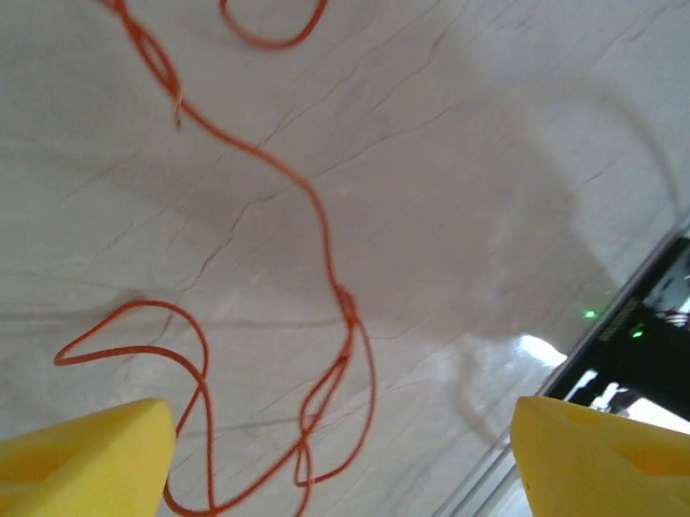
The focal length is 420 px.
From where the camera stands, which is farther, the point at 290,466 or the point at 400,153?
the point at 290,466

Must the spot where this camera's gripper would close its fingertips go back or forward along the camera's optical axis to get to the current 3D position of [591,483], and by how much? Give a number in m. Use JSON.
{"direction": "back", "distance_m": 0.026}

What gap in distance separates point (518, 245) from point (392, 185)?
97mm

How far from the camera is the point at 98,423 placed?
7.9cm

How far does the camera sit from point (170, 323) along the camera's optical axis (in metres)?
0.14

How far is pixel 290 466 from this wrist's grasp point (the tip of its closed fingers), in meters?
0.12

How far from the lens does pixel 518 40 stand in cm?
17.9

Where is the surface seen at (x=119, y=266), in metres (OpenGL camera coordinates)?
(-0.066, -0.002, -0.126)

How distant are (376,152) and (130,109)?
0.278 feet

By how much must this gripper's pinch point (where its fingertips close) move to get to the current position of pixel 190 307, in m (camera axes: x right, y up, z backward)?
(-0.051, 0.019, -0.049)

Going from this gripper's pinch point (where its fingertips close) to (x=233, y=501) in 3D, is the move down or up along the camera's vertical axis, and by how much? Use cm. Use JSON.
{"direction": "down", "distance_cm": 6.9}

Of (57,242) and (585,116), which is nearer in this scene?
(57,242)

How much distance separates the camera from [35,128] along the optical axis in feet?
0.34

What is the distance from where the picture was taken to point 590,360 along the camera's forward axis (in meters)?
0.32

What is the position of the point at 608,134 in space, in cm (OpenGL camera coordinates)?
(15.4, 7.2, -23.9)

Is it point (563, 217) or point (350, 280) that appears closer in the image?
point (350, 280)

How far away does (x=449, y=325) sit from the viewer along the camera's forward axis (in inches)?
8.61

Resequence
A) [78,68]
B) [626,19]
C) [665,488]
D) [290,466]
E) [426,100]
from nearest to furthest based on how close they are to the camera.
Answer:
[665,488] < [78,68] < [426,100] < [290,466] < [626,19]

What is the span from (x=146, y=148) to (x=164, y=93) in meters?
0.02

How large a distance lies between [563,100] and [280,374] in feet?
0.61

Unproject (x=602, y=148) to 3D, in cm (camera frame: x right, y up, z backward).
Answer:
(15.0, 6.4, -24.0)

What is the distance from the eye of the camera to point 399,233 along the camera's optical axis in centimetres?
18.0

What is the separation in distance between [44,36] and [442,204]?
148mm

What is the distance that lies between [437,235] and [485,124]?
53 mm

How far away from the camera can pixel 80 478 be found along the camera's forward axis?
0.06 m

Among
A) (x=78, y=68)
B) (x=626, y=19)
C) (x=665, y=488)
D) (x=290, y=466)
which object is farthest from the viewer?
(x=626, y=19)

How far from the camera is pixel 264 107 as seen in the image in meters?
0.13
